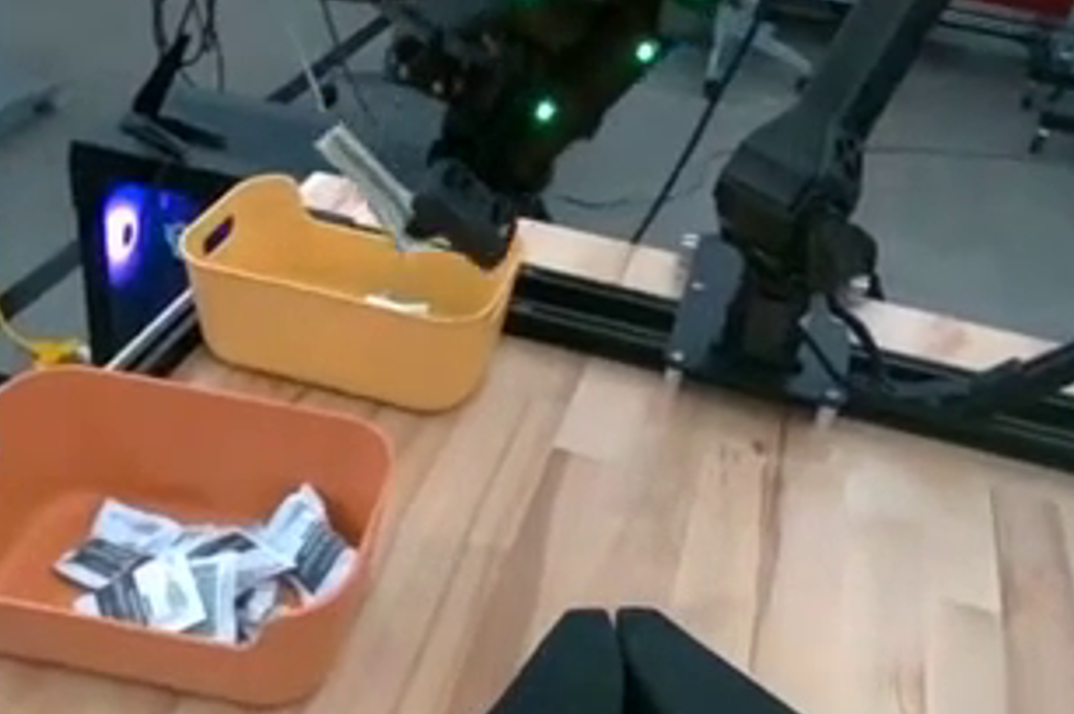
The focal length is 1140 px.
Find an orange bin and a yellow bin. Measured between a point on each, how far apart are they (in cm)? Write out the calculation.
Orange bin: at (75, 439), depth ≈ 59.3 cm
Yellow bin: at (302, 316), depth ≈ 68.8 cm
Difference across the image ≈ 12.8 cm
Depth difference = 68.8 − 59.3 = 9.5 cm
Straight-line distance = √(difference across the image² + depth difference²) = √(12.8² + 9.5²) = 15.9 cm
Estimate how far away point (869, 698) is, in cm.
57.8
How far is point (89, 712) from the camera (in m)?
0.510
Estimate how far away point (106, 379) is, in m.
0.582
